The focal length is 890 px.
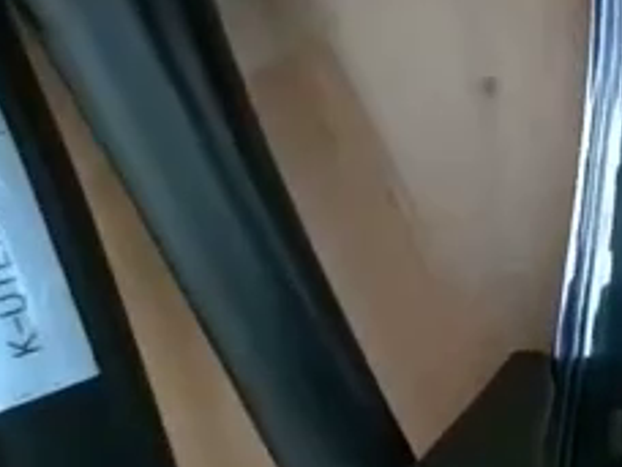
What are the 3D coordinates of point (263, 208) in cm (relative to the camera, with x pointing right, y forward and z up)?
(-0.4, 9.7, 0.3)

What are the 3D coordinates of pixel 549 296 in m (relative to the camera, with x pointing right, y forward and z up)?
(0.028, 0.102, -0.007)

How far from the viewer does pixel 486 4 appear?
4.10 inches

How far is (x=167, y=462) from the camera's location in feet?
0.353

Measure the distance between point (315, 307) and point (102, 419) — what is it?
0.027 m

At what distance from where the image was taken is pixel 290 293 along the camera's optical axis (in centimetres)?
9.6

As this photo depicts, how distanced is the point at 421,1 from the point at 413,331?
40 millimetres

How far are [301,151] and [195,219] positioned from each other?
0.023 meters

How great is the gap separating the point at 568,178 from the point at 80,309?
0.186ft

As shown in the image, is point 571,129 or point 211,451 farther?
point 211,451

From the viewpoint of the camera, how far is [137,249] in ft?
0.404

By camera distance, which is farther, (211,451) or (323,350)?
(211,451)

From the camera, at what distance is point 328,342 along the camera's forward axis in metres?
0.096

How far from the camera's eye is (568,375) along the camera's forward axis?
9.8 cm

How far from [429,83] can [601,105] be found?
0.021 meters

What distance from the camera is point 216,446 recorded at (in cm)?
12.3

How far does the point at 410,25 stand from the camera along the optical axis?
108mm

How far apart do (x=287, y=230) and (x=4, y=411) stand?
0.036 meters

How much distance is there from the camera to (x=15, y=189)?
10.7cm

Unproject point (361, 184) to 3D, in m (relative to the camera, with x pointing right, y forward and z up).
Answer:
(0.007, 0.112, 0.006)
